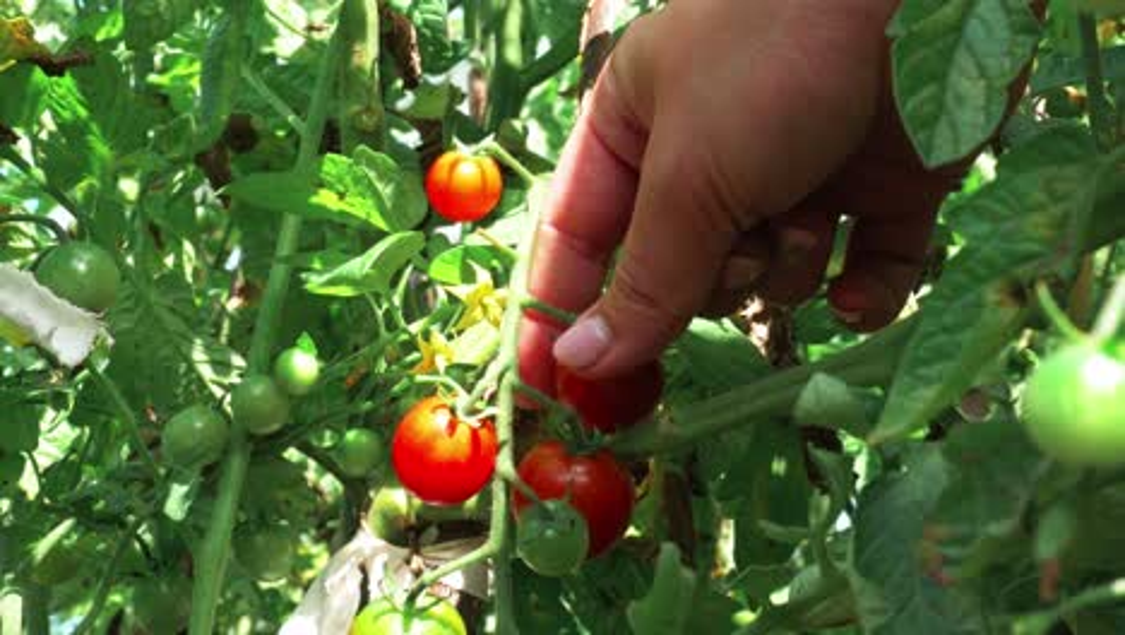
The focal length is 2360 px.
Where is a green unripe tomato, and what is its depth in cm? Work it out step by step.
Position in the image: (80, 275)
Endpoints: (39, 263), (116, 289)
Apparent size = √((116 − 39)² + (289 − 263)²) = 81 px
True size ≈ 2.1 cm
Depth = focal length × true size / apparent size = 2360 × 2.1 / 81 = 61.2 cm
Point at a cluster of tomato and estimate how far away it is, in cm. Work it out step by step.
Position in the image: (546, 472)
Endpoints: (395, 467), (626, 470)
Apparent size = √((626 − 395)² + (470 − 467)²) = 231 px
True size ≈ 5.8 cm
Depth = focal length × true size / apparent size = 2360 × 5.8 / 231 = 59.3 cm
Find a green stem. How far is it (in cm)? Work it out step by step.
Position in the image: (765, 398)
Endpoints: (614, 450), (912, 330)
Apparent size = √((912 − 614)² + (450 − 330)²) = 321 px
True size ≈ 7.7 cm
Depth = focal length × true size / apparent size = 2360 × 7.7 / 321 = 56.6 cm
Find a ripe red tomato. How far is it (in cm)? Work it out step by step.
Position in the image: (580, 489)
Endpoints: (525, 455), (628, 520)
Apparent size = √((628 − 525)² + (520 − 455)²) = 122 px
True size ≈ 3.1 cm
Depth = focal length × true size / apparent size = 2360 × 3.1 / 122 = 60.0 cm
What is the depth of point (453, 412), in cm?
60.5
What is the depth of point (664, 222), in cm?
59.9
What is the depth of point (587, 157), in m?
0.66
